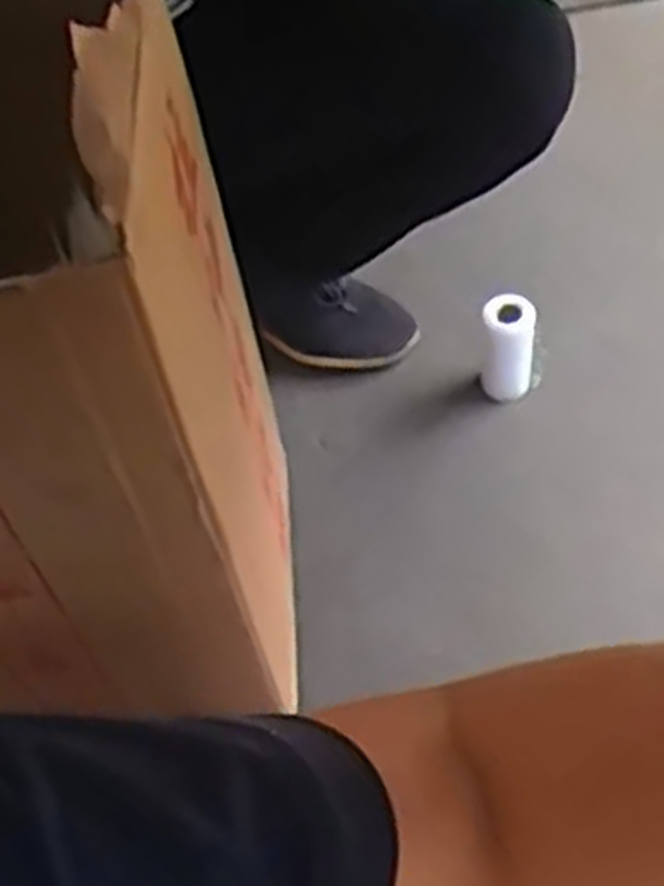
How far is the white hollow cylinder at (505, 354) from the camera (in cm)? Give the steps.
Opposite edges: (508, 292), (506, 403)
Physical size ≈ 10.6 cm
Size in pixels = √((508 - 506)² + (403 - 292)²) = 111 px
Focal length ≈ 1170 px
Depth = focal length × physical size / size in pixels = 1170 × 10.6 / 111 = 111.7 cm
